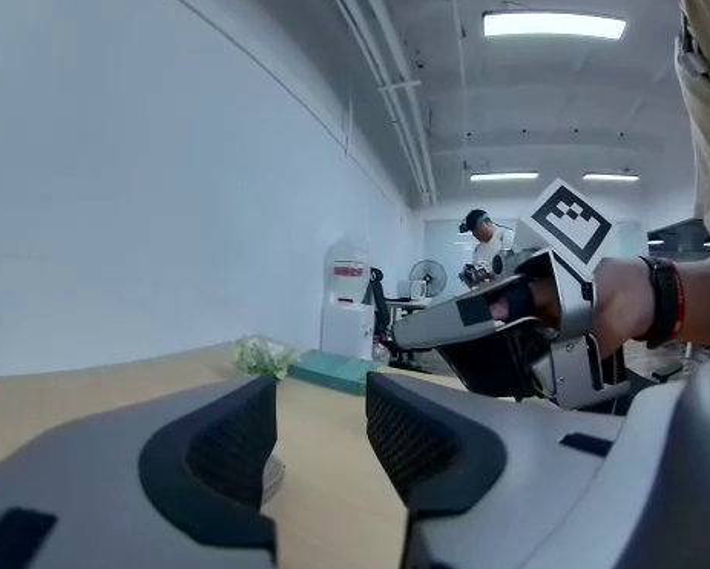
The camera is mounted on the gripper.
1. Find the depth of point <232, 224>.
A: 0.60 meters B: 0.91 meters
B
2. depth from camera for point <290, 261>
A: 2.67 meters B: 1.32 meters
B
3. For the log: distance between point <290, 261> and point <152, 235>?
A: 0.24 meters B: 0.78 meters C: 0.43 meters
B
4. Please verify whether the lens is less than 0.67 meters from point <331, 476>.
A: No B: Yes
B
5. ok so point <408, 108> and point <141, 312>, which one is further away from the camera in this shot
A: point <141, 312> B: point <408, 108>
B
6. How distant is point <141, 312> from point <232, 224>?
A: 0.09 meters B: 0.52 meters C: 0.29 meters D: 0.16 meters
B
